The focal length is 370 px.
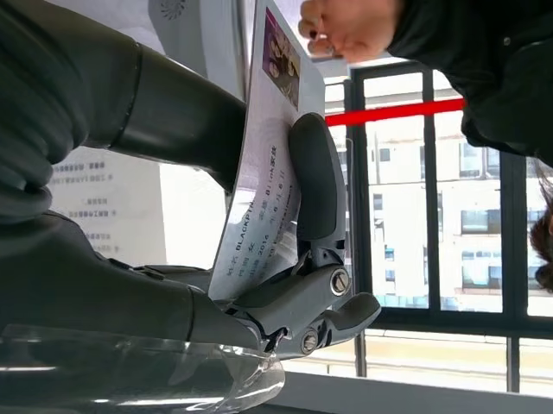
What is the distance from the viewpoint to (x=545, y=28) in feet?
1.824

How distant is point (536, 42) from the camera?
22.33 inches

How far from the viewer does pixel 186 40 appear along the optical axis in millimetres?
1259

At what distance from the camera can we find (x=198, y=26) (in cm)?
123.7

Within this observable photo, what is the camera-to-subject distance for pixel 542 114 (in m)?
0.632

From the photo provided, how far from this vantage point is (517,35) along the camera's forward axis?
1.871ft

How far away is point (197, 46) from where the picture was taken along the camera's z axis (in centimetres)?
124.7

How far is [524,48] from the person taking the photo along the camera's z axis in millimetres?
574

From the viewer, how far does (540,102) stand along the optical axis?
618 mm
